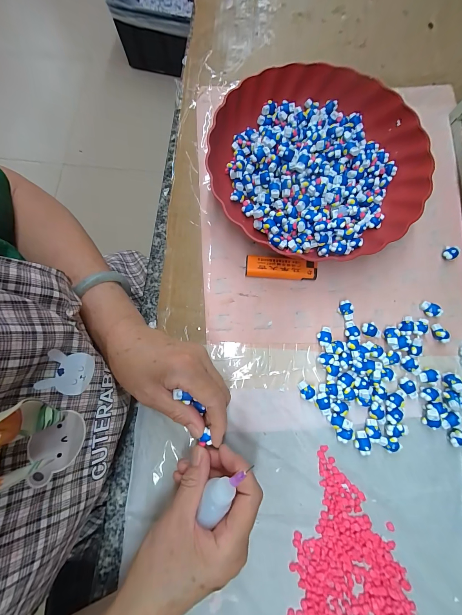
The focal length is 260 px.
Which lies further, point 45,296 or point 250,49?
point 250,49

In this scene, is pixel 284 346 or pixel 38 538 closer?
pixel 38 538

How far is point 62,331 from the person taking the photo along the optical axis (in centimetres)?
19.4

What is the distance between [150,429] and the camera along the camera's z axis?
26.6cm

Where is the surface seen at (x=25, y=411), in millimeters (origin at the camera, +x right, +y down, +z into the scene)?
(-138, 70, 173)

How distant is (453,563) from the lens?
244mm

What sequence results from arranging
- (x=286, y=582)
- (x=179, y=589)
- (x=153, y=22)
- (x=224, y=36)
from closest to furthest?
(x=179, y=589) → (x=286, y=582) → (x=224, y=36) → (x=153, y=22)

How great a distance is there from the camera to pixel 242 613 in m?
0.235

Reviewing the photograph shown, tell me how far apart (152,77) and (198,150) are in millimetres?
1578

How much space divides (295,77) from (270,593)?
22.14 inches

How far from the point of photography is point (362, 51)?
0.385 metres

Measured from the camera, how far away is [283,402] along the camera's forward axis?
10.71 inches

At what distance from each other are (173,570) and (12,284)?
8.93 inches

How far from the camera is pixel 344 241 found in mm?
284

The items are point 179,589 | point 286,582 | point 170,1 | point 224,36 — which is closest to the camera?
point 179,589

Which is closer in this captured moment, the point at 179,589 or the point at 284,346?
the point at 179,589

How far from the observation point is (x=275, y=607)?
0.777 feet

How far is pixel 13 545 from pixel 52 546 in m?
0.026

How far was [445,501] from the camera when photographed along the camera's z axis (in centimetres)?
25.5

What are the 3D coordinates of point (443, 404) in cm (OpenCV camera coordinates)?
(22.0, 10.1, 26.7)

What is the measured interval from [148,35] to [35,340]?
1.753m

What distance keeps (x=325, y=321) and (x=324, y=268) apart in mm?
62

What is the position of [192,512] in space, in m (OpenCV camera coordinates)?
(-0.029, 0.158, 0.199)
